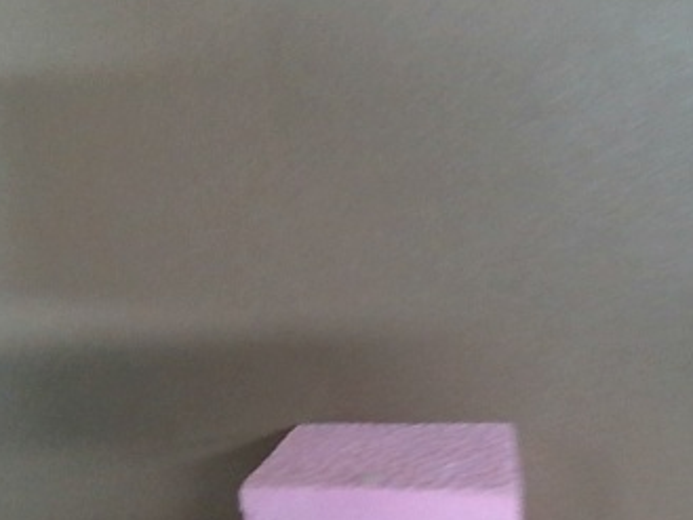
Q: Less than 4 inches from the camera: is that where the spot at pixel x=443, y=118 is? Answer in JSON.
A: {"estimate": false}
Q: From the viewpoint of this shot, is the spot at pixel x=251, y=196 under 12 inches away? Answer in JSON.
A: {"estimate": true}
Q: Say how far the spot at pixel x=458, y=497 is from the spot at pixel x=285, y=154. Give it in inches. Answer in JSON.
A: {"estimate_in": 4.2}
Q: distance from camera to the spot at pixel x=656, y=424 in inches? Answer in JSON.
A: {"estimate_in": 8.2}
